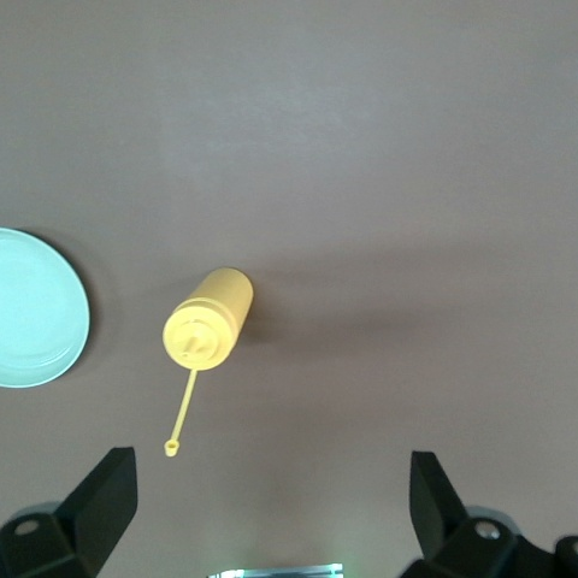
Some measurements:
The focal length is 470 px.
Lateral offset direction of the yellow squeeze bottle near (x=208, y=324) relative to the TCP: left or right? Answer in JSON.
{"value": "left"}
